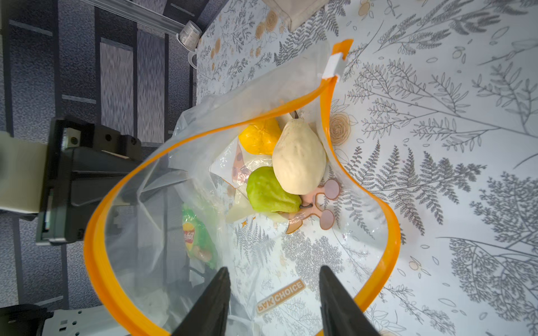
### Does the extended centerline of the gripper come within 1 centimeter of the yellow-orange fruit at pixel (259, 140)? (Y/N)
N

### Along the gripper's forward direction, how far do the fingertips have left to the yellow-orange fruit at pixel (259, 140)? Answer in cm. Just the number.
22.3

### How far away along the pointing direction is the green pear-shaped fruit at pixel (271, 191) from the gripper fingertips? Answer in cm. Just the number.
17.4

### To center the gripper on the cream pear-shaped fruit at pixel (300, 157), go left or right?
right

### How much reach is still needed along the approach axis to get level with the cream pear-shaped fruit at pixel (300, 157)? Answer in cm. Just the number.
14.1

